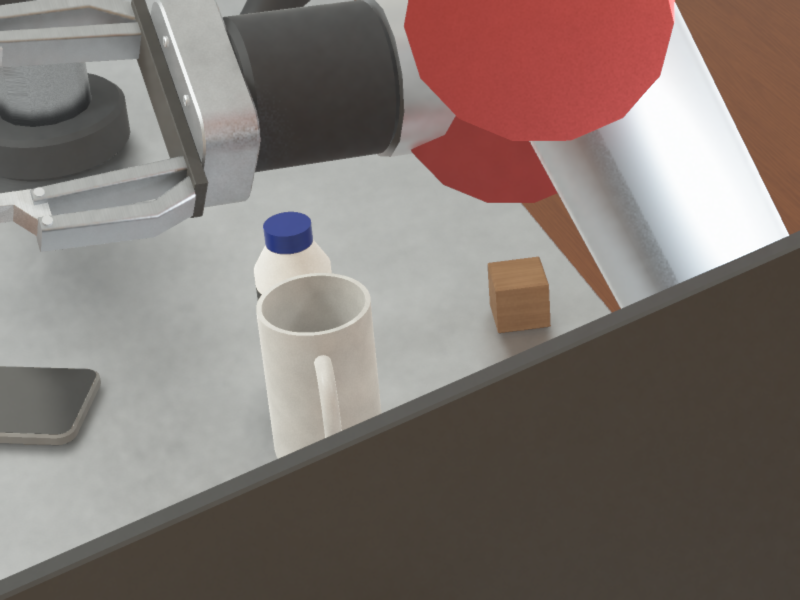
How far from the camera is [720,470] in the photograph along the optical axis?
713 millimetres

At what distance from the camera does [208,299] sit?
1.41 metres

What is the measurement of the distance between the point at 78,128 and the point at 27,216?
27.73 inches

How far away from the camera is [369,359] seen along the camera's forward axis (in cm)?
121.1

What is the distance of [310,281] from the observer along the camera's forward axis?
1.23 meters

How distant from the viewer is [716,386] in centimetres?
69.2

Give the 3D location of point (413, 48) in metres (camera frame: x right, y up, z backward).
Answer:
(0.005, 0.093, -0.766)

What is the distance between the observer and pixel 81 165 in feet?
5.13

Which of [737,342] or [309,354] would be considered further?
[309,354]

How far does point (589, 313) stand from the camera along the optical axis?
135.9 centimetres

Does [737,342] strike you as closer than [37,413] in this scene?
Yes

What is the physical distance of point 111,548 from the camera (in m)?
0.58

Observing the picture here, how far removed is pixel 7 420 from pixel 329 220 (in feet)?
1.00

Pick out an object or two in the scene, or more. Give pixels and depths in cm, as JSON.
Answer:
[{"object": "cube", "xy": [519, 294], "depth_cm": 133.1}]

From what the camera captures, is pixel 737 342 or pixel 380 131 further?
pixel 380 131

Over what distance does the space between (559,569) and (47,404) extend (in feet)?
2.21

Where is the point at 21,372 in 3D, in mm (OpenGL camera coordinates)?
(-243, -47, -1335)

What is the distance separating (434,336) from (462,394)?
72.1cm
